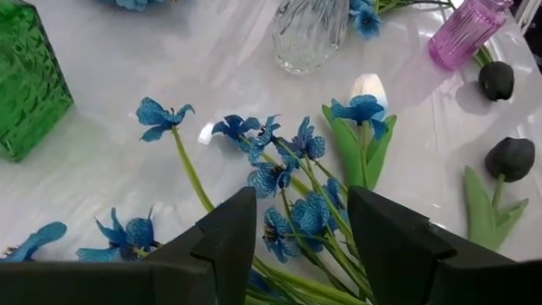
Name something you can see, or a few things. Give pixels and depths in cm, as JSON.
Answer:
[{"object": "blue blooms", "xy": [293, 212], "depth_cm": 16.6}]

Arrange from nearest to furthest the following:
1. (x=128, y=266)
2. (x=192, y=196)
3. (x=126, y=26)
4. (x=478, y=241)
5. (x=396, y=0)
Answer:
(x=128, y=266)
(x=192, y=196)
(x=478, y=241)
(x=126, y=26)
(x=396, y=0)

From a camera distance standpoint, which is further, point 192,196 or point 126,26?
point 126,26

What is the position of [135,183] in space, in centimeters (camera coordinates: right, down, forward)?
(-8.4, 1.9, 18.2)

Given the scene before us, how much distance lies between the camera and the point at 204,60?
25.1 centimetres

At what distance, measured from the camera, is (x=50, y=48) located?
0.525 ft

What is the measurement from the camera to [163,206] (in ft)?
0.590

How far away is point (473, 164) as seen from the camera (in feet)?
0.913

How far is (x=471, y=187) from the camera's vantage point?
25.1 cm

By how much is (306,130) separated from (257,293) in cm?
9.6

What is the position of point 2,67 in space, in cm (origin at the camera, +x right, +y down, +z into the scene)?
(-12.5, -3.9, 13.6)

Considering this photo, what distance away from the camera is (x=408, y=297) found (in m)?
0.066

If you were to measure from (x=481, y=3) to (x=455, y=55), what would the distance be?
0.184 feet

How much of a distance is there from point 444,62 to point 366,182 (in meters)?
0.232

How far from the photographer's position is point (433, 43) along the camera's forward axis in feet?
1.177

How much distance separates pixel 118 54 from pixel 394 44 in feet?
0.984

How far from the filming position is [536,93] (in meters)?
0.389

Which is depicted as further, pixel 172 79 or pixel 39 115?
pixel 172 79
